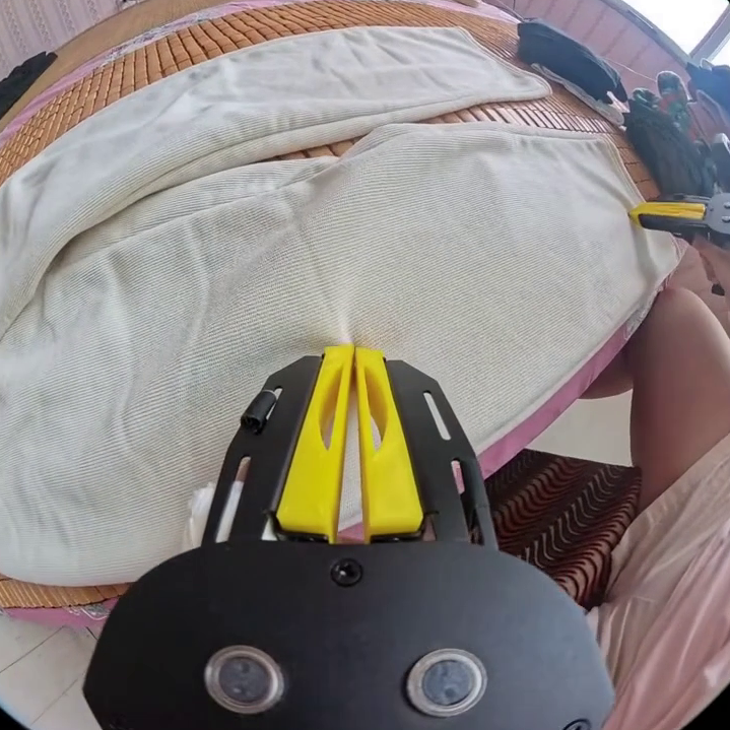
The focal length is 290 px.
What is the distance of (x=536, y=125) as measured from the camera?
260 millimetres

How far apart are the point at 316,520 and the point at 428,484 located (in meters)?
0.030

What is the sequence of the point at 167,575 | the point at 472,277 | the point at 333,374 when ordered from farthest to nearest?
the point at 472,277, the point at 333,374, the point at 167,575

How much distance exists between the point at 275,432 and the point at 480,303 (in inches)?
5.78

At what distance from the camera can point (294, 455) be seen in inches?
3.03

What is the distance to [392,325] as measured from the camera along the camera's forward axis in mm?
158

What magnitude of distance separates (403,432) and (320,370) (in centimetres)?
4.1

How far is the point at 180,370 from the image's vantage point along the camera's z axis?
0.130 metres

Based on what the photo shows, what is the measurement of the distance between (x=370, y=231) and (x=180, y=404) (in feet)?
0.466

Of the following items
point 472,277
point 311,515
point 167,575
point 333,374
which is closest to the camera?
point 167,575

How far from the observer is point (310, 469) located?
0.074 m

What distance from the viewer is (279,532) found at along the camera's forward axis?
0.062 meters

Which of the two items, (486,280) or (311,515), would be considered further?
(486,280)

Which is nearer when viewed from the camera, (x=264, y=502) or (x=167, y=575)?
(x=167, y=575)

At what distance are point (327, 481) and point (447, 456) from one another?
34 millimetres

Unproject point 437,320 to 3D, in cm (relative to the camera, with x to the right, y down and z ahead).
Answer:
(4.2, -2.6, 16.4)

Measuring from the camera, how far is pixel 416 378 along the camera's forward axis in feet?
0.345

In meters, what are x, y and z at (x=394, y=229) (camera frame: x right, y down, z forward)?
(0.018, -0.082, 0.163)

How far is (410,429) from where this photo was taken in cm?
8.6

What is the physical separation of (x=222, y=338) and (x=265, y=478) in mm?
90

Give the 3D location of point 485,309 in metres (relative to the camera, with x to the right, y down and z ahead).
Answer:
(0.077, -0.035, 0.172)

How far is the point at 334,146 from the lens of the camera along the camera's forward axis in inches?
7.21

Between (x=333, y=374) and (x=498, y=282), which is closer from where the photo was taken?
(x=333, y=374)
